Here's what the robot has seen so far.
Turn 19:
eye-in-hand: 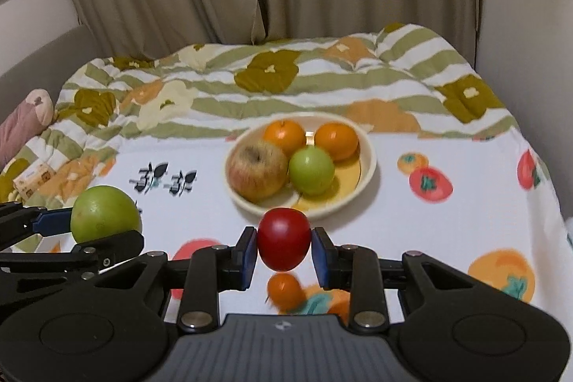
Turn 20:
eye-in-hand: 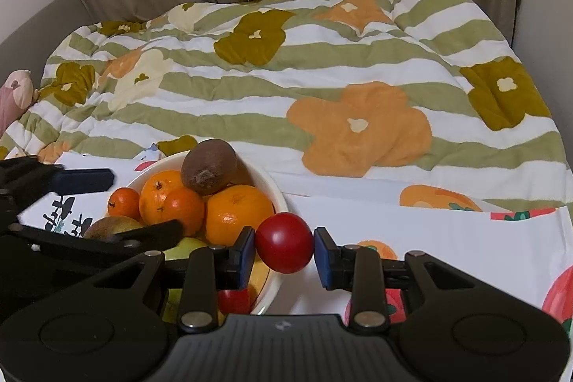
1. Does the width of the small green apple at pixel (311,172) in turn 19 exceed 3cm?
yes
